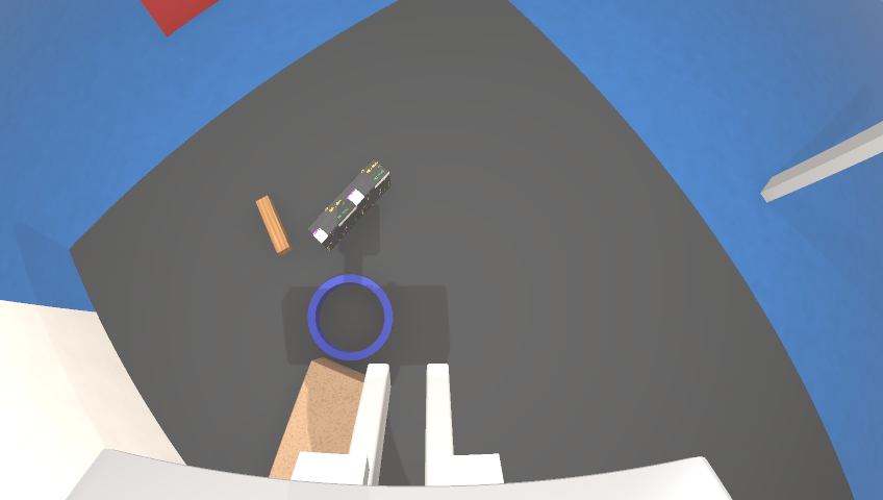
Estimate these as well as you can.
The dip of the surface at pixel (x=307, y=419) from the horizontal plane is 0 degrees.
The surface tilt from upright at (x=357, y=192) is 89 degrees.
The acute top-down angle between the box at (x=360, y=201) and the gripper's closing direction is 48 degrees.
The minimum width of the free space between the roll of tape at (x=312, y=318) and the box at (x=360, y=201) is 3 cm.
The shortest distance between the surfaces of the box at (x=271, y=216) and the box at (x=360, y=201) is 3 cm.
